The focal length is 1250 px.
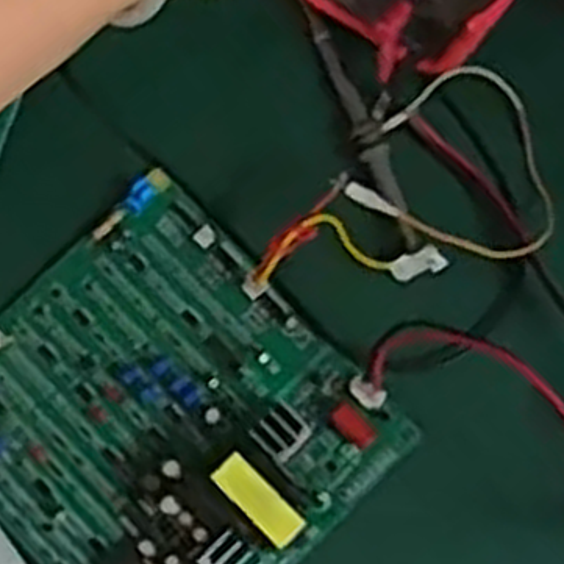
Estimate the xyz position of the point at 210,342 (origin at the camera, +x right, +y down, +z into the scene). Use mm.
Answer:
(-34, 29, 597)

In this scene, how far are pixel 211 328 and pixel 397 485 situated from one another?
4.45 inches

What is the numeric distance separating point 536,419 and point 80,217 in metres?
0.235

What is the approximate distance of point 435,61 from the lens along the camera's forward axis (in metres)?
0.588

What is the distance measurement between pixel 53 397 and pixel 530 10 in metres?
0.304

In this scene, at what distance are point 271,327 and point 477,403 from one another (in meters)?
0.102

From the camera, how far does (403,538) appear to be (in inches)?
23.41

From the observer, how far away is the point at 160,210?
0.602m

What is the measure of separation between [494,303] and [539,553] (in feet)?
0.382

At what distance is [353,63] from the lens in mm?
610

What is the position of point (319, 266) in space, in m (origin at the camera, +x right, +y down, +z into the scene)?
(0.018, -0.008, 0.603)

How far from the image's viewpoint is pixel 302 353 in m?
0.597

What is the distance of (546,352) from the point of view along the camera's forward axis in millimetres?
612

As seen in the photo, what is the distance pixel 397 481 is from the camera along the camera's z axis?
59.7 cm

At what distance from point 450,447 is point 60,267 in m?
0.203

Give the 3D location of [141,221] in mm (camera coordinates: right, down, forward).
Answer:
(-68, -29, 600)

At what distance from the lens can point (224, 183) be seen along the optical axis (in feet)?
2.013

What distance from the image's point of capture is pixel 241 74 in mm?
608
